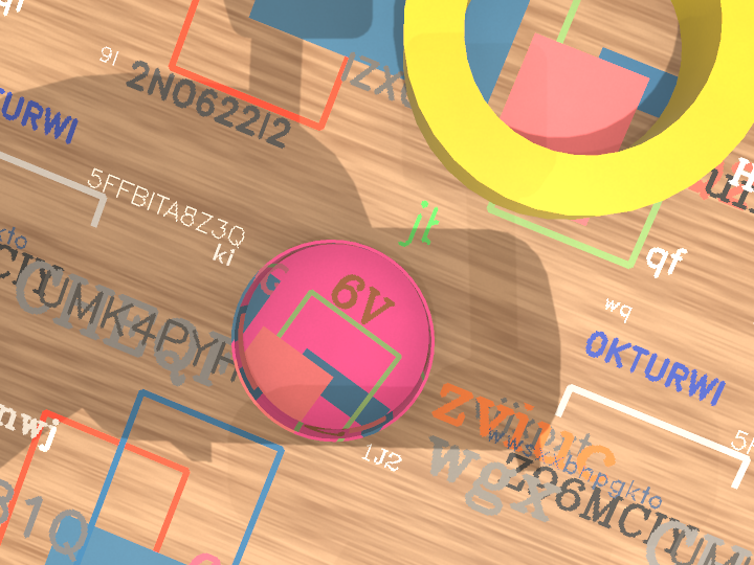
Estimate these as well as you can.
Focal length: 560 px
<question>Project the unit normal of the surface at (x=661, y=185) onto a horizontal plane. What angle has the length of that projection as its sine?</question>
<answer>0°</answer>
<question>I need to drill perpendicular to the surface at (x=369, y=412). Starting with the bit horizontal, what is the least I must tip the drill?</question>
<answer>90°</answer>
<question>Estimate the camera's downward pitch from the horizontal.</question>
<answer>86°</answer>
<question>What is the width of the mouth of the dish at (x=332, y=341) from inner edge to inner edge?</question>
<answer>2.6 in</answer>
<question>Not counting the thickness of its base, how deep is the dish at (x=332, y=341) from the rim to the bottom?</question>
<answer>0.4 in</answer>
